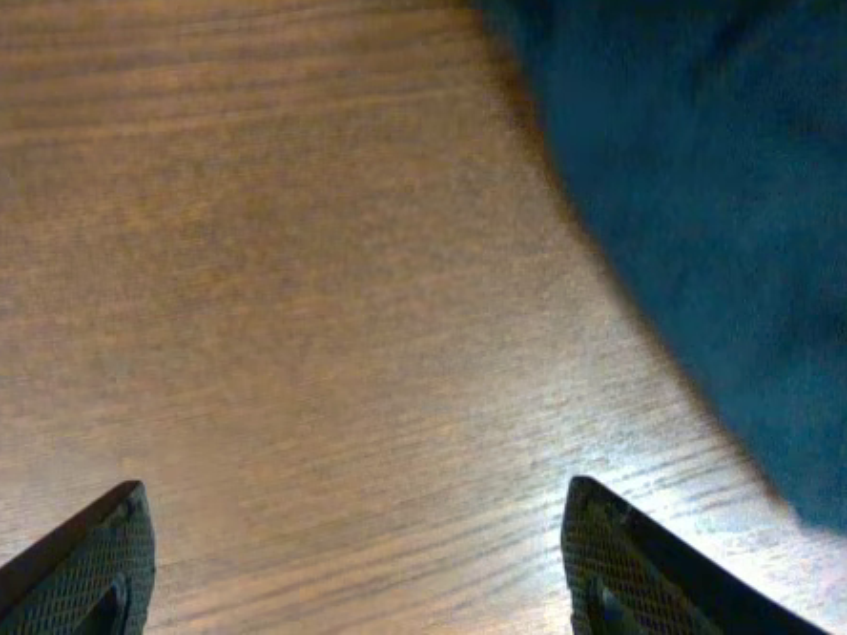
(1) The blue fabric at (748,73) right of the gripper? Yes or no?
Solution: Yes.
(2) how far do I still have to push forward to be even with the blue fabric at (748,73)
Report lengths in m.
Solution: 0.117 metres.
